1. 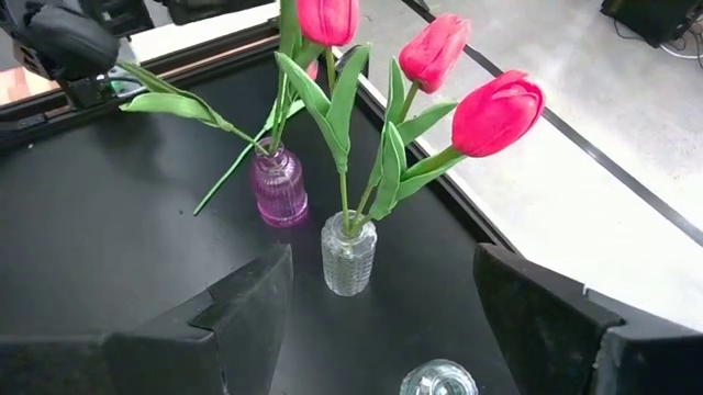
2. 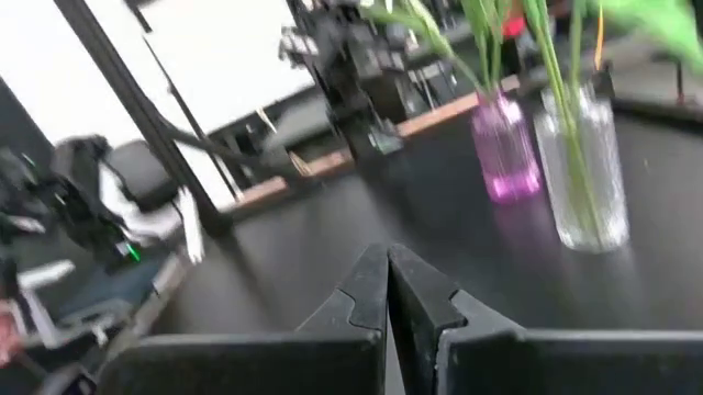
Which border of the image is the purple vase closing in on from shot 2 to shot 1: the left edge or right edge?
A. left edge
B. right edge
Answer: A.
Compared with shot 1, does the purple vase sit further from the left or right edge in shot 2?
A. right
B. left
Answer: B.
